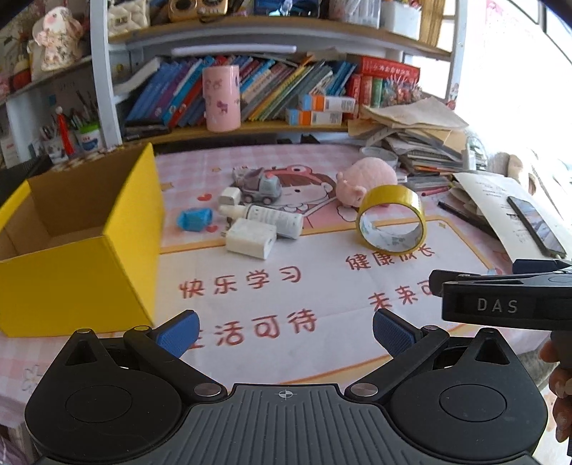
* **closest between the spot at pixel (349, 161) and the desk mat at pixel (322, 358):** the desk mat at pixel (322, 358)
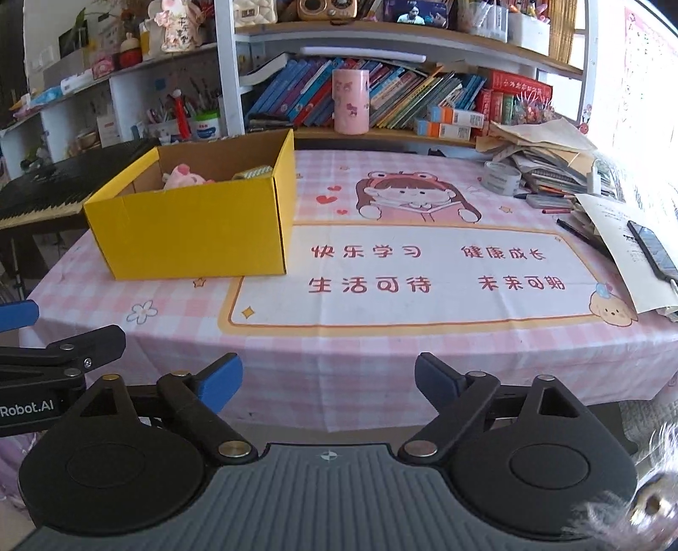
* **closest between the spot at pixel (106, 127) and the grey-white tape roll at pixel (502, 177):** the grey-white tape roll at pixel (502, 177)
